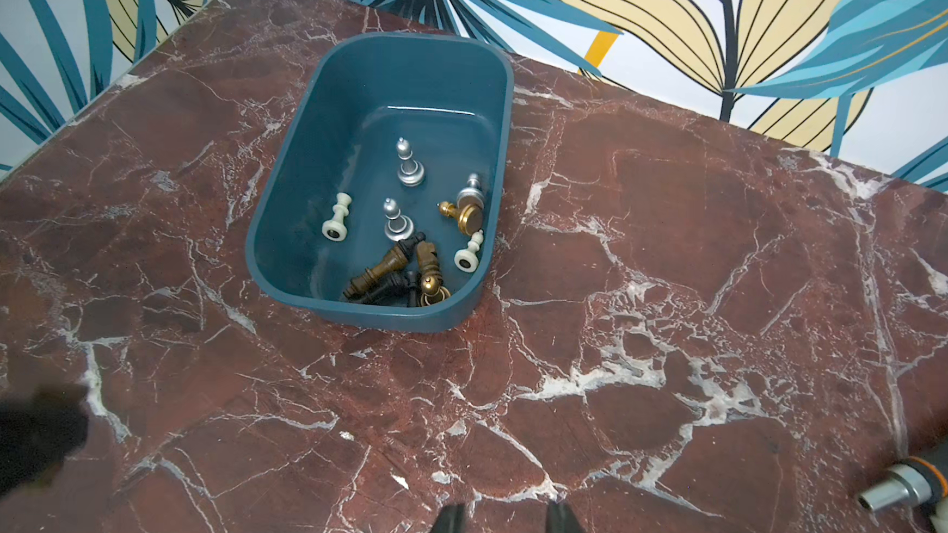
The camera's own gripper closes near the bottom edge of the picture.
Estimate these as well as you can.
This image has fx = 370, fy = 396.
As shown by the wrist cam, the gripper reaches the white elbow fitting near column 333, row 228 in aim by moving up.
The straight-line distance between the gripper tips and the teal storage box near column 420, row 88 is 0.371 m.
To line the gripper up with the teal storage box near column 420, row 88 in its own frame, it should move 0.083 m to the left and 0.111 m up.
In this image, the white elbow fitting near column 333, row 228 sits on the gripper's left.
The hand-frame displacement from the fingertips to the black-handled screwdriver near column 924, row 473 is 0.267 m to the right, 0.102 m down and 0.106 m forward.
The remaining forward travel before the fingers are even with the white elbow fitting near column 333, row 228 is 0.238 m.
